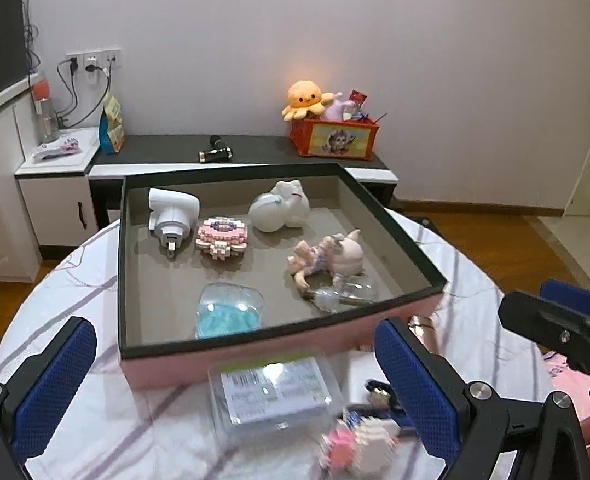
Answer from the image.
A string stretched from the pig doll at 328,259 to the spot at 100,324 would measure 8.8 in.
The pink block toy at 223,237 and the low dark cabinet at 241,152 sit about 39.4 in from each other.
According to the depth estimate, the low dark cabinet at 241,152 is 49.8 in from the camera.
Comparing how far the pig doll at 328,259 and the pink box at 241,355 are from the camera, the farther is the pig doll.
